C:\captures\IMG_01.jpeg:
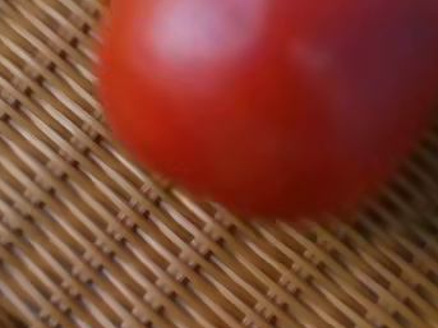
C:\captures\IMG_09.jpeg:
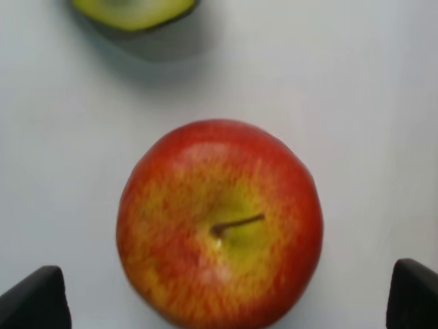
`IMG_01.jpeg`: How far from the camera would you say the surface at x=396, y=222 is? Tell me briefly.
In camera coordinates, the surface at x=396, y=222 has a depth of 0.214 meters.

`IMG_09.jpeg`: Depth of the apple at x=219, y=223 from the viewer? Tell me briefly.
From the lens, the apple at x=219, y=223 is about 0.141 meters away.

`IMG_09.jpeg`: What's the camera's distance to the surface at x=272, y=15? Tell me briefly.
The surface at x=272, y=15 appears at a camera distance of 0.196 meters.

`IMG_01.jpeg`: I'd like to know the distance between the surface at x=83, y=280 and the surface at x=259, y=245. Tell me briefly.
Taking depth into account, the surface at x=83, y=280 and the surface at x=259, y=245 are 0.052 meters apart.

